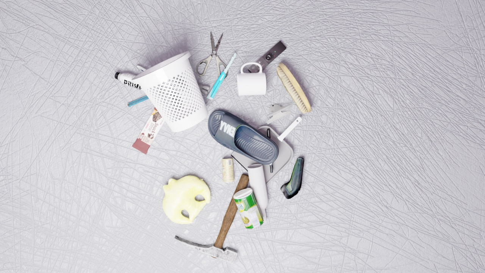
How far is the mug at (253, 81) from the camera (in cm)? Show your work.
Opposite edges: (251, 62), (251, 95)
True span across the view ≈ 11.2 cm
Span in the image = 95 - 62 = 33 px
Focal length ≈ 350 px
Depth = focal length × true span / span in the image = 350 × 11.2 / 33 = 118.8 cm
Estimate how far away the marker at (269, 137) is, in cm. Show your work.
Opposite edges: (268, 128), (271, 173)
True span across the view ≈ 15.2 cm
Span in the image = √((271 - 268)² + (173 - 128)²) = 45 px
Depth = focal length × true span / span in the image = 350 × 15.2 / 45 = 118.2 cm
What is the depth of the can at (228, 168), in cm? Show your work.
Opposite edges: (227, 158), (228, 182)
True span across the view ≈ 8.3 cm
Span in the image = √((228 - 227)² + (182 - 158)²) = 24 px
Depth = focal length × true span / span in the image = 350 × 8.3 / 24 = 121.0 cm
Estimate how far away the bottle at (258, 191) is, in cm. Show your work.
Opposite edges: (254, 163), (264, 221)
True span across the view ≈ 19.9 cm
Span in the image = √((264 - 254)² + (221 - 163)²) = 59 px
Depth = focal length × true span / span in the image = 350 × 19.9 / 59 = 118.1 cm
